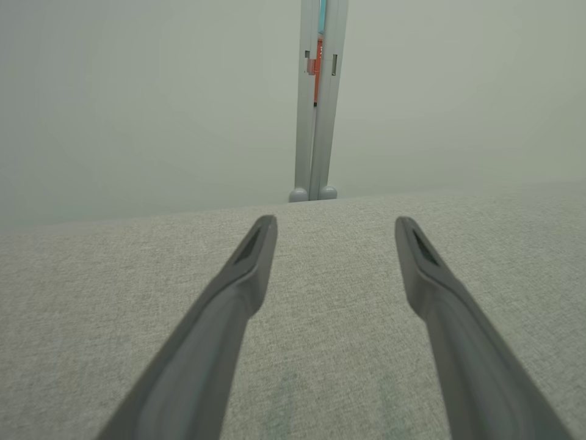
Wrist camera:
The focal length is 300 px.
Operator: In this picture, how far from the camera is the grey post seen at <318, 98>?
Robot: 55.3 cm
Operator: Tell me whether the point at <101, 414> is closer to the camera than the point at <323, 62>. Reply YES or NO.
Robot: YES
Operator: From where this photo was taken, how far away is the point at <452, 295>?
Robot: 6.9 cm
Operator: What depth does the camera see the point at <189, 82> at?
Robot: 49.1 cm
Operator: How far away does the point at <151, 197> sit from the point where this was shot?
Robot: 57.8 cm
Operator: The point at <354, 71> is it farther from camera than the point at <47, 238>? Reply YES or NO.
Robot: YES
